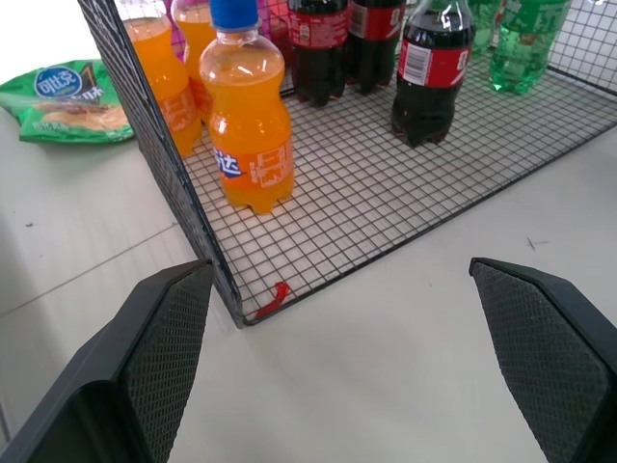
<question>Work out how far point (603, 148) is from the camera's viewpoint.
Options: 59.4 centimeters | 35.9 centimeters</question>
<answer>35.9 centimeters</answer>
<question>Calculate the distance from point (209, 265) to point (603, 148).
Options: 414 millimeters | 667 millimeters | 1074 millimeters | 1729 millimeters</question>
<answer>414 millimeters</answer>
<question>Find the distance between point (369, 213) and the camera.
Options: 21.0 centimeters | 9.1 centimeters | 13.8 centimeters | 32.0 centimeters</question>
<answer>32.0 centimeters</answer>
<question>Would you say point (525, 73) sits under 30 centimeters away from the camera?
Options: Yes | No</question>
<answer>No</answer>
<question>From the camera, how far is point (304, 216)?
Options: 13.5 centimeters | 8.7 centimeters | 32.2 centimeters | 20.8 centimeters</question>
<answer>32.2 centimeters</answer>
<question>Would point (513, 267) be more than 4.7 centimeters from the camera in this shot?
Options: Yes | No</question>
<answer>Yes</answer>
